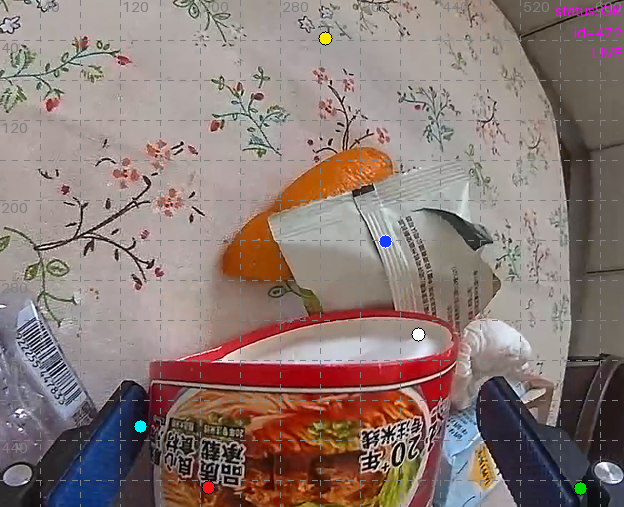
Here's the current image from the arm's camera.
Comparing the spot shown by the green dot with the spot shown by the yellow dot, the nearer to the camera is the spot shown by the green dot.
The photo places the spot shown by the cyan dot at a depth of 10.3 cm.
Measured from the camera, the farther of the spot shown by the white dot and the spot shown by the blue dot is the spot shown by the blue dot.
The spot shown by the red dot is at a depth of 7.7 cm.
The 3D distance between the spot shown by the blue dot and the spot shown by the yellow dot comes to 12.5 cm.
